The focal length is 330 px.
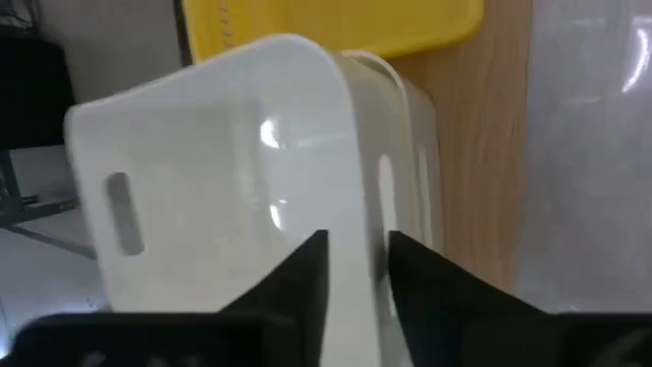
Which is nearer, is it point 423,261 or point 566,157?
point 423,261

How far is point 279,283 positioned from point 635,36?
0.23m

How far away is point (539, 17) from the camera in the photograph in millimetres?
199

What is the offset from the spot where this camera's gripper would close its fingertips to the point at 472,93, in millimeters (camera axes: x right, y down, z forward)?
(87, -82, 113)

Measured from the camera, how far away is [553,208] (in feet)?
0.71

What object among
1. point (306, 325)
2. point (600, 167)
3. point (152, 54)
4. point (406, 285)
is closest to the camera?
point (306, 325)

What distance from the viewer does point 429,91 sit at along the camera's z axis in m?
0.24

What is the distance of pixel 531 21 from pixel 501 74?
0.03 meters

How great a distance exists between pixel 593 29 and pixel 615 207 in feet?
0.35

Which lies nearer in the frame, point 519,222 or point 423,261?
point 423,261

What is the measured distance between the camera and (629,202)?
0.20 m

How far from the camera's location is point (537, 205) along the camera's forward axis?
8.72 inches

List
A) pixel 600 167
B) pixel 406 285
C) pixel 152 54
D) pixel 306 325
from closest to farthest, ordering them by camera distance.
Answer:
1. pixel 306 325
2. pixel 406 285
3. pixel 600 167
4. pixel 152 54

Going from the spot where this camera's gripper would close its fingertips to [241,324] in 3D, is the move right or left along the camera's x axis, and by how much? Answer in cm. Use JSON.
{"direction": "left", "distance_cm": 1.9}

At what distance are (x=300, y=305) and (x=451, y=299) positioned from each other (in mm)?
29

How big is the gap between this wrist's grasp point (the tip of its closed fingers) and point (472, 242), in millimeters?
168

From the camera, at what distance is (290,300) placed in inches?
2.43

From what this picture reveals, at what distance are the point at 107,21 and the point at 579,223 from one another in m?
2.15

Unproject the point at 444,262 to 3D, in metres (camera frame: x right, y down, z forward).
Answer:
(0.028, 0.018, 0.079)

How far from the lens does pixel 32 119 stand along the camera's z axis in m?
1.78

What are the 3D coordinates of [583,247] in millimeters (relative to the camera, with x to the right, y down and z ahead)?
(167, 40, 214)

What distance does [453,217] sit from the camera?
0.25 m

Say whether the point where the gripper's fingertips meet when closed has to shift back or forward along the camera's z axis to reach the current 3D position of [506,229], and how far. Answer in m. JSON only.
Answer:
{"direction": "forward", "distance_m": 0.123}

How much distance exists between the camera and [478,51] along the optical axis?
0.21 meters

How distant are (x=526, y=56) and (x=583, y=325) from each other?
0.719 feet

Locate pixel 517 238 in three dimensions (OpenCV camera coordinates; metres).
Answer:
(0.133, 0.036, 0.232)

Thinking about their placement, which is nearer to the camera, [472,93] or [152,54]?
[472,93]
